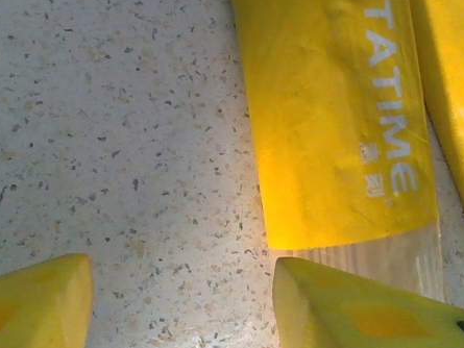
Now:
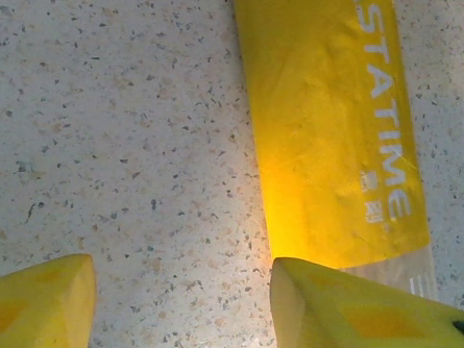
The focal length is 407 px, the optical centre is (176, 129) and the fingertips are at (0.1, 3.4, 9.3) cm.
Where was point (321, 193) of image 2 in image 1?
[318, 165]
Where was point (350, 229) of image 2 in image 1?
[349, 203]
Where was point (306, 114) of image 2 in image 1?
[302, 81]
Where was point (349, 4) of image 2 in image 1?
out of view
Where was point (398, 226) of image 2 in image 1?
[402, 201]
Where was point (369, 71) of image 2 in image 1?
[369, 37]
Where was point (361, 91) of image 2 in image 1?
[359, 58]
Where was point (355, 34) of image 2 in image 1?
out of view
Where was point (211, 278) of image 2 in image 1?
[199, 261]
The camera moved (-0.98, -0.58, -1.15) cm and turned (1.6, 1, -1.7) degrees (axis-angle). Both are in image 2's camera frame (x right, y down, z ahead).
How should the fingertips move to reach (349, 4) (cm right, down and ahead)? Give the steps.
Same point in image 1: out of view, so can't triangulate
Depth by eye ~ 18.4 cm
Right of the camera = (x - centre x) * depth / focal length = (349 - 176) * 18.4 / 407 = 7.8 cm
Down from the camera = (y - centre y) * depth / focal length = (4 - 129) * 18.4 / 407 = -5.7 cm
From the fingertips = (right, down, depth) - fingertips = (7.8, -5.7, 18.4) - (0.1, 3.4, 9.3) = (7.7, -9.1, 9.1) cm
If I closed now, would that point be between the fingertips? no
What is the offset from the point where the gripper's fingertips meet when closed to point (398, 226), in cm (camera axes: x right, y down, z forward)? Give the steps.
Same point in image 1: (402, 201)
Lens distortion: small
Without the rotation = (402, 201) rotated by (-1.6, -1, 1.7) degrees = (392, 219)
Parallax in y = 219 - 226 = -7 px, too small to triangulate
Depth by eye ~ 17.4 cm
Right of the camera = (x - centre x) * depth / focal length = (398 - 176) * 17.4 / 407 = 9.5 cm
Down from the camera = (y - centre y) * depth / focal length = (226 - 129) * 17.4 / 407 = 4.1 cm
From the fingertips = (right, down, depth) - fingertips = (9.5, 4.1, 17.4) - (0.1, 3.4, 9.3) = (9.4, 0.7, 8.1) cm
If I closed now, would that point be between the fingertips? no
